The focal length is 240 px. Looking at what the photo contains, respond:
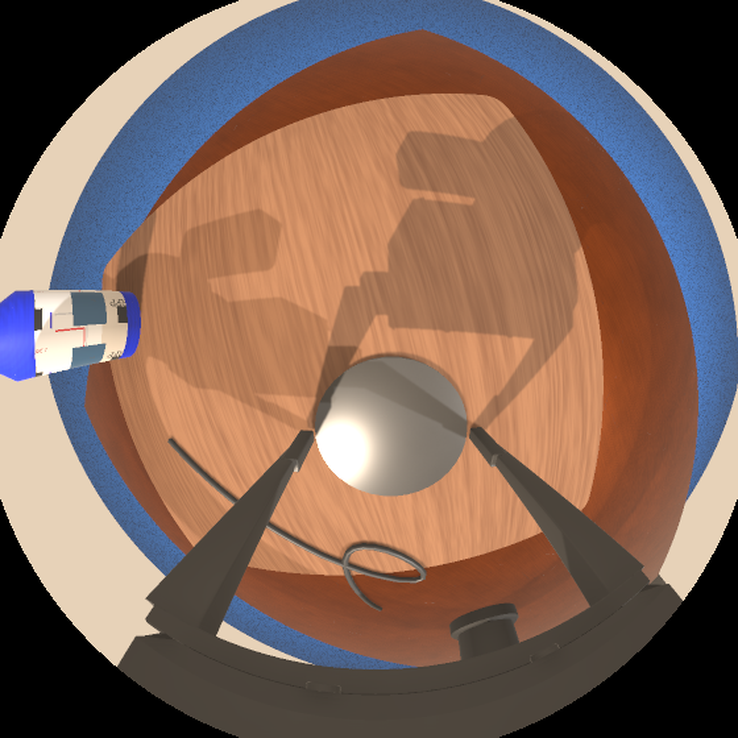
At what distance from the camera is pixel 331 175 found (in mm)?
112

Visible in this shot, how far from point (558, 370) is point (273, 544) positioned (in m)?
0.256

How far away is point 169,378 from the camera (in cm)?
14.6

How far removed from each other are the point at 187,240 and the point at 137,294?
0.253 ft

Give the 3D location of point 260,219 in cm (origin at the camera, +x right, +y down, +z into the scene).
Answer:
(-6.7, -9.3, 12.0)

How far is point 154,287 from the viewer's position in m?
0.135

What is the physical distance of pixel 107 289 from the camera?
0.142m

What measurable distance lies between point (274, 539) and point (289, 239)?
227 millimetres

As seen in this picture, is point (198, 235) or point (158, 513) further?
point (158, 513)

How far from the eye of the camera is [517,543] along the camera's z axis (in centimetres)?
14.3

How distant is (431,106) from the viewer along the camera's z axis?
94 mm

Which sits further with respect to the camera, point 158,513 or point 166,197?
point 158,513

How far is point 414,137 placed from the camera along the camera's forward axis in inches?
4.03

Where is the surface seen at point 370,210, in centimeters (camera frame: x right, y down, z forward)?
(0.1, -8.8, 11.5)

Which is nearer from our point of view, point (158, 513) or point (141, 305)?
point (141, 305)

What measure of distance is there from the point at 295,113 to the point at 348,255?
0.452ft

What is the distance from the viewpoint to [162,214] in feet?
0.407
